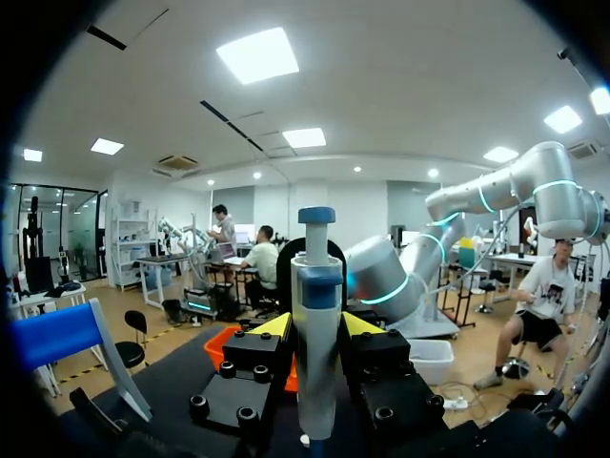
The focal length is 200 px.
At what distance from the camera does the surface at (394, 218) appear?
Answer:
Roughly 5100mm from the viewpoint.
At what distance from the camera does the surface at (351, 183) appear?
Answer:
Roughly 5217mm from the viewpoint.
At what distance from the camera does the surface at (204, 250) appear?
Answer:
Roughly 2824mm from the viewpoint.
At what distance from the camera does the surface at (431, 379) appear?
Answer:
Roughly 1036mm from the viewpoint.
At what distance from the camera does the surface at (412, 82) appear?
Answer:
Roughly 1414mm from the viewpoint.
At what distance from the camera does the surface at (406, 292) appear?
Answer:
Roughly 324mm from the viewpoint.
